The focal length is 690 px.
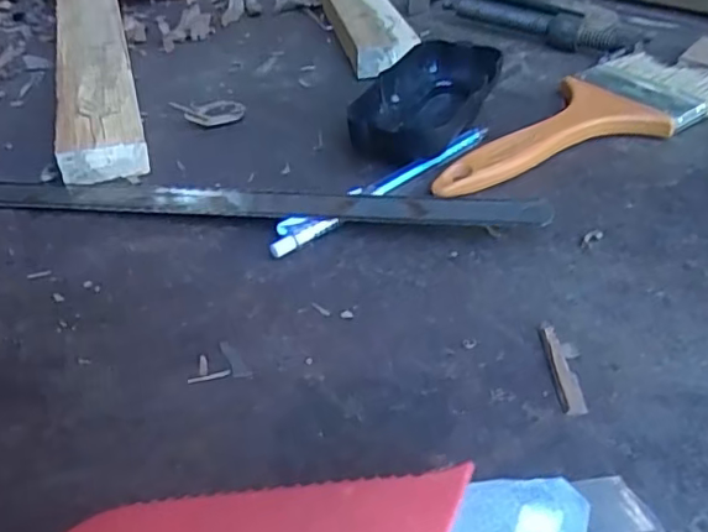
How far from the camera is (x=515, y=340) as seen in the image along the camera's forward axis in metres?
0.245

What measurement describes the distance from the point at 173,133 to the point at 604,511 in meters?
0.294

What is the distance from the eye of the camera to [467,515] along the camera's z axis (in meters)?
0.177

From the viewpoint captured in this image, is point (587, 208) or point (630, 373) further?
point (587, 208)

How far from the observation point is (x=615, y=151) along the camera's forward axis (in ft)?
1.151

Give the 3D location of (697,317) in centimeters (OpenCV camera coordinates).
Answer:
(12.6, 1.9, 25.3)

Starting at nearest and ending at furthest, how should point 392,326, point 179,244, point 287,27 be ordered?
point 392,326
point 179,244
point 287,27

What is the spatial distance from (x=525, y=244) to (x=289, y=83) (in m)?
0.205

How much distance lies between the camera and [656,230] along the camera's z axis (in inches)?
11.58

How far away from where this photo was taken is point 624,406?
220 millimetres

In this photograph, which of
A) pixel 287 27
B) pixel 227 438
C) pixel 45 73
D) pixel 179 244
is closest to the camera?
pixel 227 438

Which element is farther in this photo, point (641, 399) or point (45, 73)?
point (45, 73)

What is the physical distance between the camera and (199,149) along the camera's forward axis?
0.370 meters

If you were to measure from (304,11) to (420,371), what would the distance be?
377 mm

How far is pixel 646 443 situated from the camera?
210mm

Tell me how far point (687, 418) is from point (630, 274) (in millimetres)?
72

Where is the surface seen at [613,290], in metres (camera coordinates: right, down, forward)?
(0.100, 0.009, 0.265)

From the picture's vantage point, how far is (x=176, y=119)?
0.391 metres

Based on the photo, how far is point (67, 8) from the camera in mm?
475

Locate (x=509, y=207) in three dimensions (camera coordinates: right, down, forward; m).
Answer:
(0.069, -0.026, 0.308)

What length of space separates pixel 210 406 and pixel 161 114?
0.223 metres

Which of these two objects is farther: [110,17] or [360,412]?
[110,17]

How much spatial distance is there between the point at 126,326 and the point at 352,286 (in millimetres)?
87
